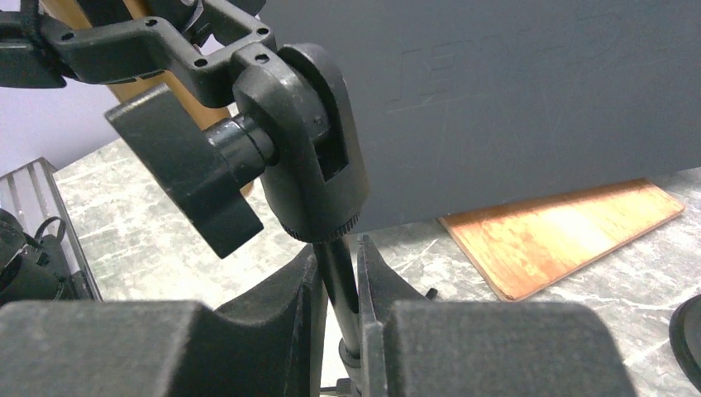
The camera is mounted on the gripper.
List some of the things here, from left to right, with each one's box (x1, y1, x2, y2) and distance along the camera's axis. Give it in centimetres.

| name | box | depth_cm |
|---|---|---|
| gray panel | [261, 0, 701, 231] | 32.7 |
| wooden board | [441, 179, 684, 301] | 36.0 |

